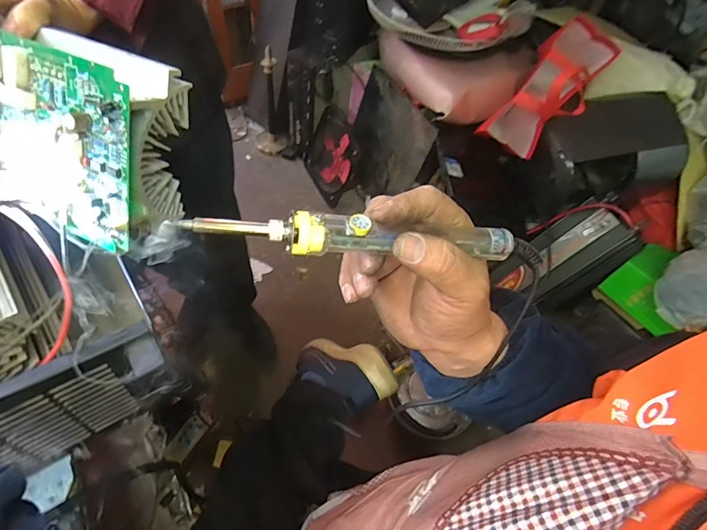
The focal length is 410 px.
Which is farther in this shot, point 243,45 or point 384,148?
point 243,45

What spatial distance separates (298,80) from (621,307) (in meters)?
1.302

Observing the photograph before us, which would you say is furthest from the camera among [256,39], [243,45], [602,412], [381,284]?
[243,45]

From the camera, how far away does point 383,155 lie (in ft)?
5.196

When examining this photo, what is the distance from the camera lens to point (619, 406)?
0.260 meters

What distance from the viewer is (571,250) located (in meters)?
1.276

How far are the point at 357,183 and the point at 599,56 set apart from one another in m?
0.911

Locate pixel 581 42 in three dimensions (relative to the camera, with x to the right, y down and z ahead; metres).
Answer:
(0.560, -0.552, 1.067)

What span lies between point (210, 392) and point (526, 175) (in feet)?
3.684

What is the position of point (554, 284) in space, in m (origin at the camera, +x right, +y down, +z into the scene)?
(0.636, 0.062, 1.371)

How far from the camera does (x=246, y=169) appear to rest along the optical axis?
1.772 meters

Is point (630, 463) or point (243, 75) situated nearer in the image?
point (630, 463)

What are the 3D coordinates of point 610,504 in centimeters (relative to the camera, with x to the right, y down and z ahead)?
(12.3, 11.5, 20.8)

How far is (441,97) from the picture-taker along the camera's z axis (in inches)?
50.10

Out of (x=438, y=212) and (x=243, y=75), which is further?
(x=243, y=75)

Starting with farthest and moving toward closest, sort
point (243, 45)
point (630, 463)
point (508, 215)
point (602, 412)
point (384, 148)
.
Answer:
point (243, 45)
point (384, 148)
point (508, 215)
point (602, 412)
point (630, 463)

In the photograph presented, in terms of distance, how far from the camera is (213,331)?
126.4 cm

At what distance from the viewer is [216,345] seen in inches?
49.60

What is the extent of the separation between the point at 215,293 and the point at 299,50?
90.8cm

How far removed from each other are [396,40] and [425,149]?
1.257 ft

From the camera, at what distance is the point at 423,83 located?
4.401 feet

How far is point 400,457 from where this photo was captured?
3.514ft

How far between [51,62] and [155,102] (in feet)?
0.207
